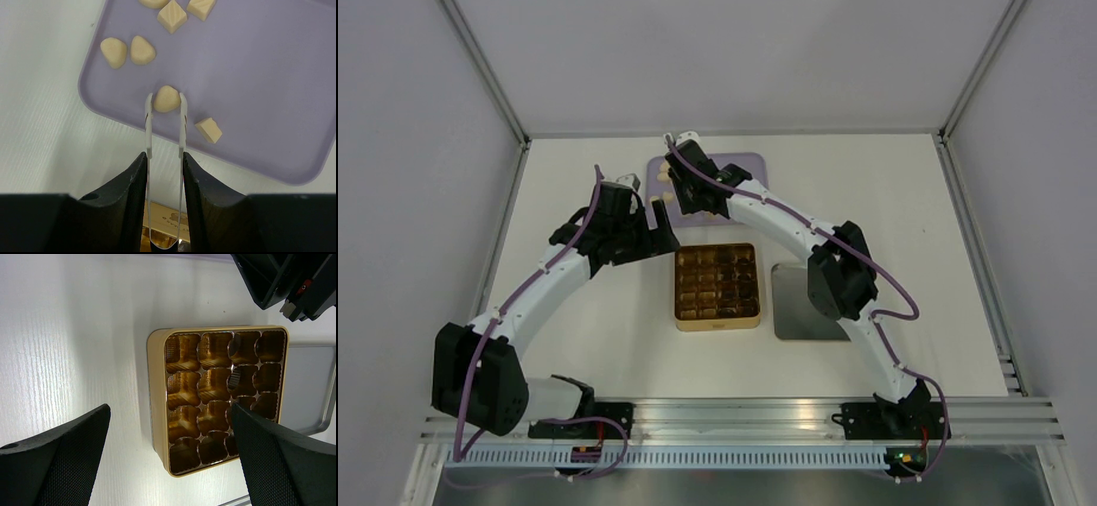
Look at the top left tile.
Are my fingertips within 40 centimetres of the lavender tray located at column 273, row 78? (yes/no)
Yes.

